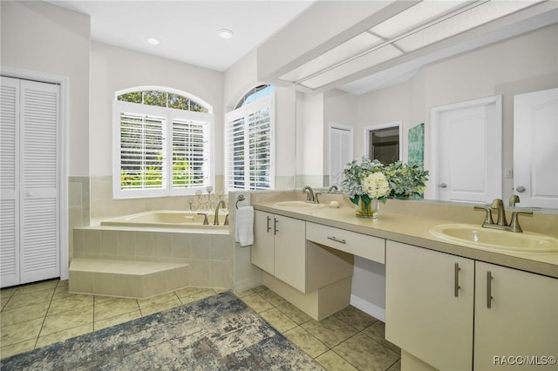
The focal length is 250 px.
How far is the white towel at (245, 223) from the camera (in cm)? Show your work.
Endpoints: (245, 205), (244, 246)
Physical size ~ 36.9 cm
Apparent size = sqrt((245 - 244)**2 + (246 - 205)**2) = 41 px
Depth = focal length * physical size / apparent size = 250 * 36.9 / 41 = 225.0 cm
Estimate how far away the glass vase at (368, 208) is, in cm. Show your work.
Endpoints: (356, 209), (378, 209)
Physical size ~ 14.5 cm
Apparent size = 378 - 356 = 22 px
Depth = focal length * physical size / apparent size = 250 * 14.5 / 22 = 164.8 cm
